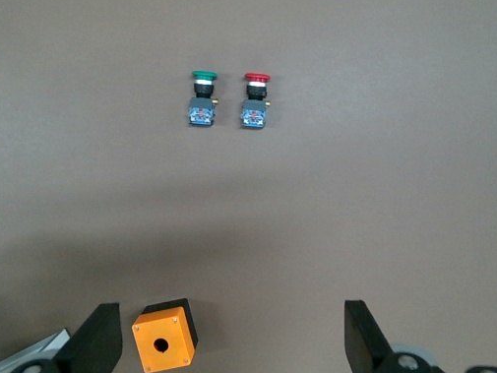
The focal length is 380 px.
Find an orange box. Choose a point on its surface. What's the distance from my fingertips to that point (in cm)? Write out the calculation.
Where the fingertips would meet: at (233, 308), depth ≈ 16.4 cm
Orange box: at (165, 336), depth ≈ 56.0 cm
Forward = object depth − fingertip depth = 56.0 − 16.4 = 39.6 cm
Right of the fingertips ≈ -12.6 cm
Down from the fingertips ≈ 18.6 cm
Distance = √(forward² + right² + down²) = √(39.6² + (-12.6)² + 18.6²) = 45.5 cm
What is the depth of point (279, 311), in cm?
61.4
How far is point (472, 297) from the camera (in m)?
0.597
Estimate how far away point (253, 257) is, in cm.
60.6
